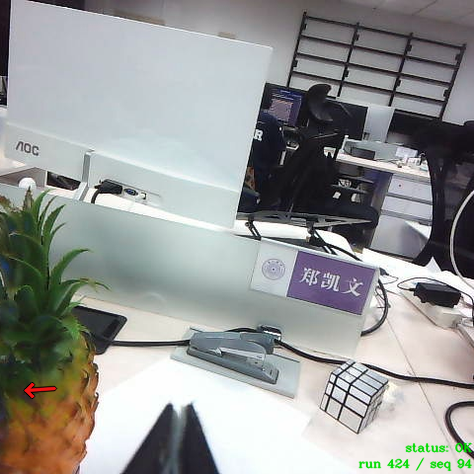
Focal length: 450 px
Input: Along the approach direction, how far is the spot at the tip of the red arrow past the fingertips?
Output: Approximately 5 inches
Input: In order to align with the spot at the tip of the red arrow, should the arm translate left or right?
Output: Left
